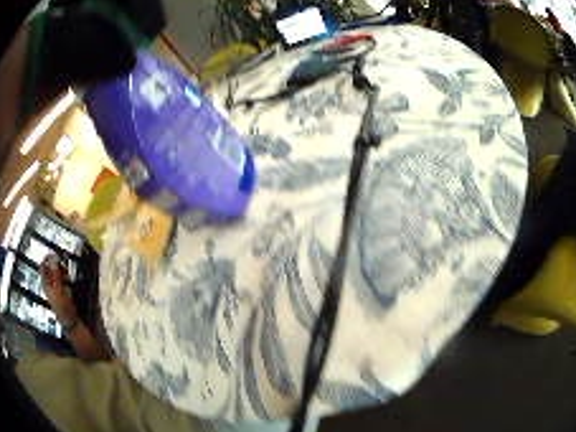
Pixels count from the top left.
### Say the depth of the spot at pixel <310, 303>. In metres, please.
0.098 metres.

### Say the depth of the spot at pixel <305, 143>. In metres, please.
0.165 metres.

### Say the depth of the spot at pixel <422, 306>. In metres, please.
0.069 metres.

### Say the depth of the spot at pixel <432, 95>. In metres, please.
0.126 metres.

